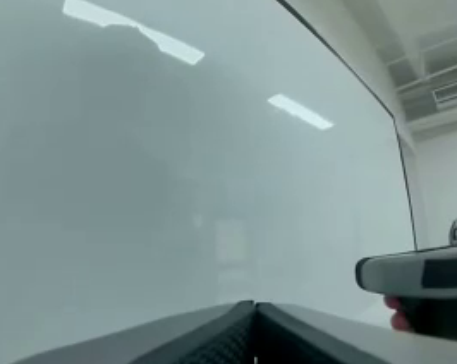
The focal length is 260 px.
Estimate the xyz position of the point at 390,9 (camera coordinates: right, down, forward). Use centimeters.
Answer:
(156.0, -170.4, 195.0)

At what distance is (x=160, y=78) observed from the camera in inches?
9.92

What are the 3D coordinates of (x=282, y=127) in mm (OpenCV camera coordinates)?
(80, -81, 375)

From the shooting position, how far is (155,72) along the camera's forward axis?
24.8 centimetres

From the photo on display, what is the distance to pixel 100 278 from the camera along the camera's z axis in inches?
7.39

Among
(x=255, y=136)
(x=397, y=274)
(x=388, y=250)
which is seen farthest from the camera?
(x=388, y=250)

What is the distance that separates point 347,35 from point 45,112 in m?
2.48

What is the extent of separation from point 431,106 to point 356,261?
3.69 m

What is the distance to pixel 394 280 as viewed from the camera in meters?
0.15

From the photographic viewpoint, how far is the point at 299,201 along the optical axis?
1.225 ft

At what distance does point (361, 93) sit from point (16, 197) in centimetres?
79.4

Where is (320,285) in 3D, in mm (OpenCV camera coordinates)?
(142, 165, 376)

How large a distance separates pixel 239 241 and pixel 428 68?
3.77 metres

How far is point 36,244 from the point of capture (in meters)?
0.16

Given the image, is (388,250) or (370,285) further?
(388,250)

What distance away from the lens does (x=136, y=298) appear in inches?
8.00

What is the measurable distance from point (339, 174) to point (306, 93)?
6.63 inches

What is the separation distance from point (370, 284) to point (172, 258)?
16.6cm

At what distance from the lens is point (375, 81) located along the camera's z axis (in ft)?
7.42

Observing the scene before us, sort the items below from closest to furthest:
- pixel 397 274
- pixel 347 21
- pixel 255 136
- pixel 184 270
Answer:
pixel 397 274 → pixel 184 270 → pixel 255 136 → pixel 347 21

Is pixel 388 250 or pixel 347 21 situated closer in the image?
pixel 388 250

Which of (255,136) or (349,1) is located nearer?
(255,136)

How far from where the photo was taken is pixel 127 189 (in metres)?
0.21
